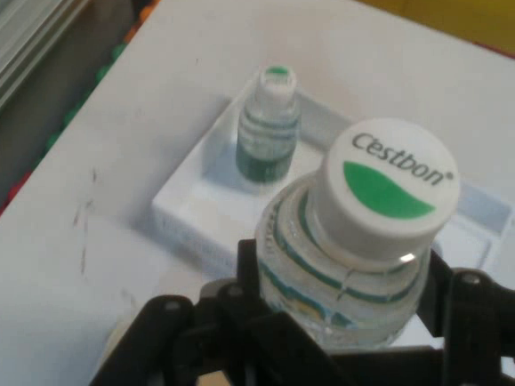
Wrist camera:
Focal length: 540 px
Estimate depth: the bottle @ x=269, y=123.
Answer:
around 19.3 in
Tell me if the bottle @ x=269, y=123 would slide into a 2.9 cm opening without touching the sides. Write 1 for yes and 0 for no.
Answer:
0
